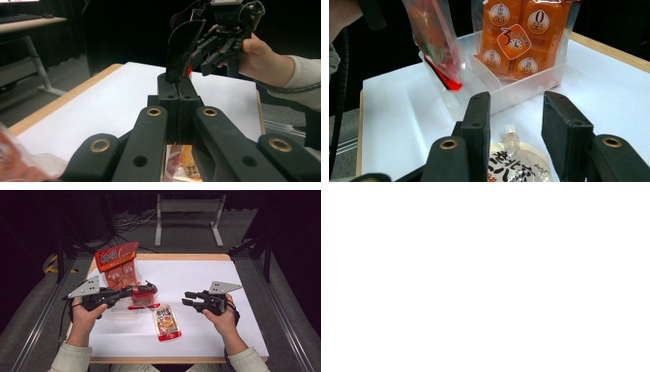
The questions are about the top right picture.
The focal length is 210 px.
- distance between the bag at (431, 36) and the flat spouted pouch at (514, 174): 172 millimetres
- camera-to-bin at (521, 87) distance: 338 millimetres
- pixel (497, 115) distance from the bin at (521, 87): 61 millimetres
